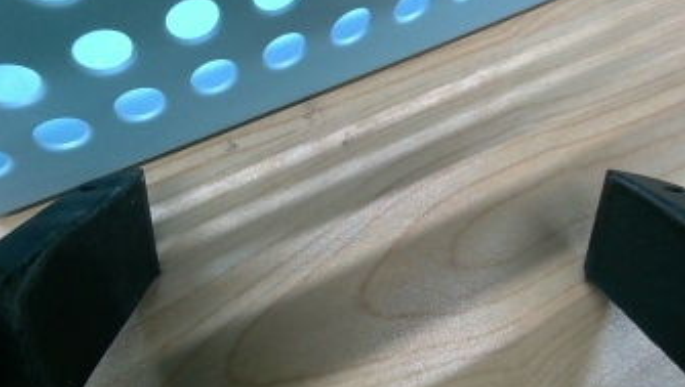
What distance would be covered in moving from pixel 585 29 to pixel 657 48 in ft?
0.087

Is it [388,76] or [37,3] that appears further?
[388,76]

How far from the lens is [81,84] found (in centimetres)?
10.0

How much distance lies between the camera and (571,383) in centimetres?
12.0

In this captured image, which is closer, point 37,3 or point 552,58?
point 37,3

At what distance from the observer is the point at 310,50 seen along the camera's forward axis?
5.05 inches

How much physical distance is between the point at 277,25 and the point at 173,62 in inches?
1.10

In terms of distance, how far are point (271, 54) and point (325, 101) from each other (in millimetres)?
32

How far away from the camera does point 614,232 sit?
0.094m

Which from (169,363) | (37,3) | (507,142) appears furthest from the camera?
(507,142)

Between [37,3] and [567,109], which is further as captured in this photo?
[567,109]

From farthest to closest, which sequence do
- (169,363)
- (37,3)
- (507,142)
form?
(507,142) → (169,363) → (37,3)

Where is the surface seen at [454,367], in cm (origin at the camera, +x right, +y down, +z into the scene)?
(3.0, 4.7, 12.1)

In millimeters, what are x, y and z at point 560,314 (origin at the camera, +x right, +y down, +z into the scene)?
(62, 34, 127)

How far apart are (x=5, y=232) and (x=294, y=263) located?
0.088m

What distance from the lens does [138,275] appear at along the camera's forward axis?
0.301 feet

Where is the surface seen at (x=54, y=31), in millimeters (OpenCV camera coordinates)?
(-57, -32, 85)

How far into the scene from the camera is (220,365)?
0.391ft

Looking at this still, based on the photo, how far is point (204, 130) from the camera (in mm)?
137

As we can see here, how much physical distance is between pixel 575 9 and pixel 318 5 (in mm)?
113

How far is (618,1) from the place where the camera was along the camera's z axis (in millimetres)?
173

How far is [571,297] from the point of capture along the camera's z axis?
5.07 inches

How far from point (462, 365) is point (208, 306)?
0.235 ft
